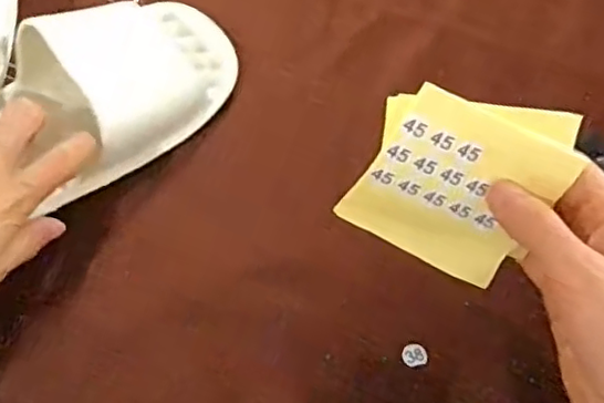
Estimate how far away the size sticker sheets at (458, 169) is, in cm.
32.5
